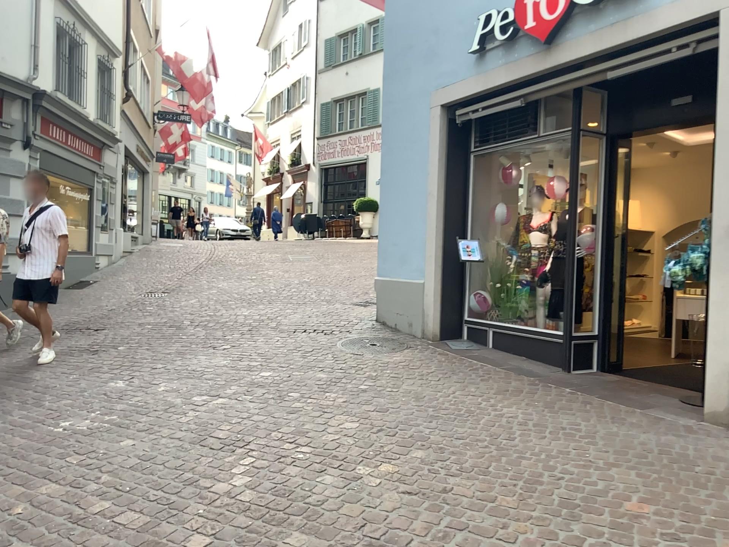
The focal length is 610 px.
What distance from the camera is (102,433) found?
3908mm

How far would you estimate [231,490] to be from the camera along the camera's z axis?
300cm

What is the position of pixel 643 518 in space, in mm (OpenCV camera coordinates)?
(1220, 1047, 2592)

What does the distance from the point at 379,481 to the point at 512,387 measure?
7.04 feet

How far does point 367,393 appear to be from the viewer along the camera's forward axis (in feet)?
15.2

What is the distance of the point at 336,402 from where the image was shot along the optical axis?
4.44 metres

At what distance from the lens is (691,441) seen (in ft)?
11.6

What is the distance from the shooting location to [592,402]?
4.45m

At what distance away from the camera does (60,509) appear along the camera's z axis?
9.36 ft

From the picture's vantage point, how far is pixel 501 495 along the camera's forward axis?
2850 mm

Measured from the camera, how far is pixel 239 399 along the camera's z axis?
4547 millimetres

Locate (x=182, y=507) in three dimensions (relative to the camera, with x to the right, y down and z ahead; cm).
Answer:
(-83, 110, 285)

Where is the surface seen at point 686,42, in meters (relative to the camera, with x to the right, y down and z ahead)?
(2.24, -1.58, 4.14)

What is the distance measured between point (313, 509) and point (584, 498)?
1248 mm
